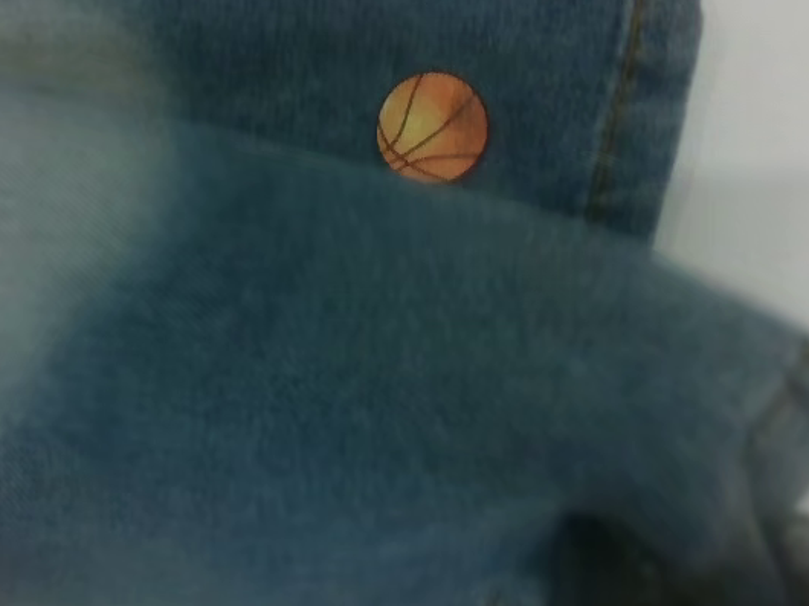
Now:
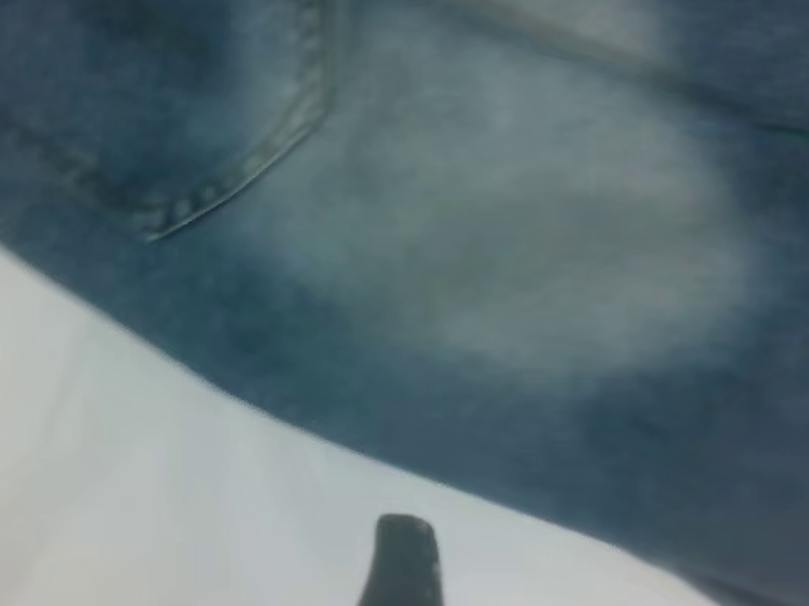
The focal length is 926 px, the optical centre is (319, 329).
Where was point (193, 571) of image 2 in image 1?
out of view
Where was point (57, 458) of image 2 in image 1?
out of view
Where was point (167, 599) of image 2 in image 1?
out of view
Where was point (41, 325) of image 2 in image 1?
out of view
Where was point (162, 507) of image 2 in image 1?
out of view
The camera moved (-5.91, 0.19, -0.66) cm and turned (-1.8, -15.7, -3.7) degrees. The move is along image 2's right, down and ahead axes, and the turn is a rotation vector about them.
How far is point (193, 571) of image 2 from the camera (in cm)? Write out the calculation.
Same point in image 1: out of view, so can't triangulate
Depth ≈ 35.9 cm
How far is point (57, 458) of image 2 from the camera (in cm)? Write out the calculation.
Same point in image 1: out of view, so can't triangulate
Depth ≈ 38.6 cm
